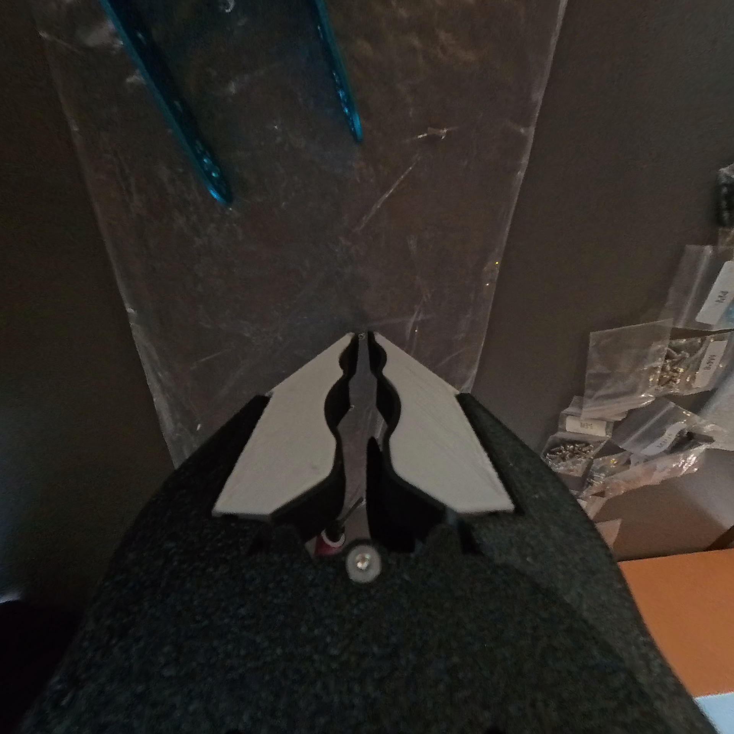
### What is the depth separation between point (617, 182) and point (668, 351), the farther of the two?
3.9 cm

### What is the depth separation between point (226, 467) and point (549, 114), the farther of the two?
5.1 cm

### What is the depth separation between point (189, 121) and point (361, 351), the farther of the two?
5.4 cm

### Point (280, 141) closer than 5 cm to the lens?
no

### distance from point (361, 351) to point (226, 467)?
10.1 cm

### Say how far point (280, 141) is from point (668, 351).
22.8 cm

